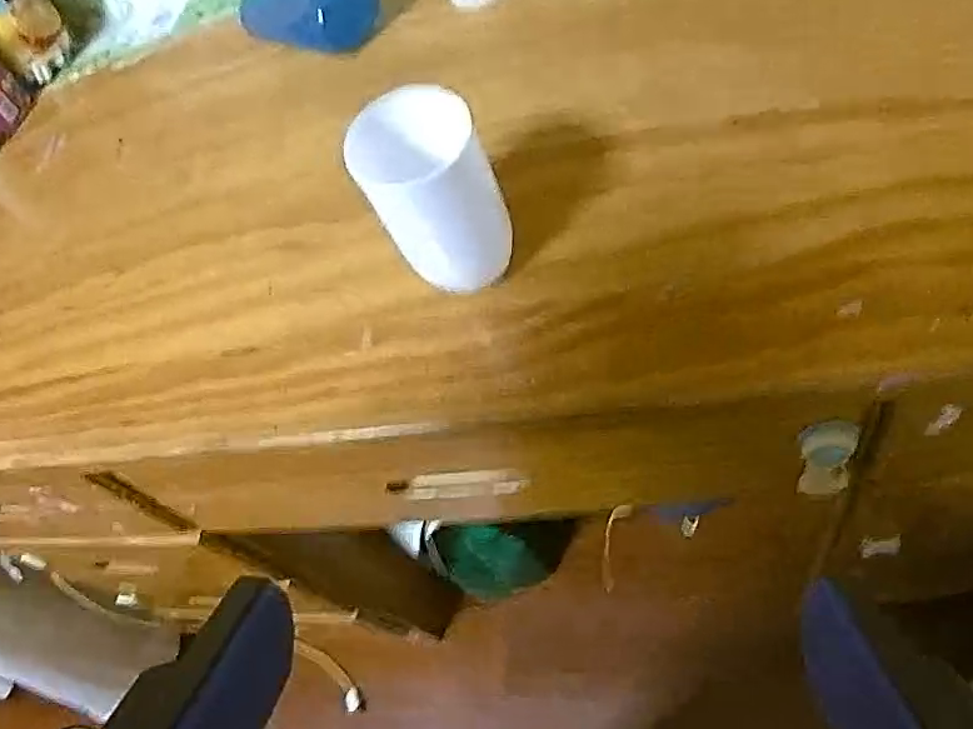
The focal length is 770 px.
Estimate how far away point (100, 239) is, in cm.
48.5
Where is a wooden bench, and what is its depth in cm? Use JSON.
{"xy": [791, 196], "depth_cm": 36.5}
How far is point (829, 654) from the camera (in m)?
0.098
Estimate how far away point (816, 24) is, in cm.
42.3
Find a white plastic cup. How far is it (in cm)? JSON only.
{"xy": [430, 203], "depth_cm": 31.9}
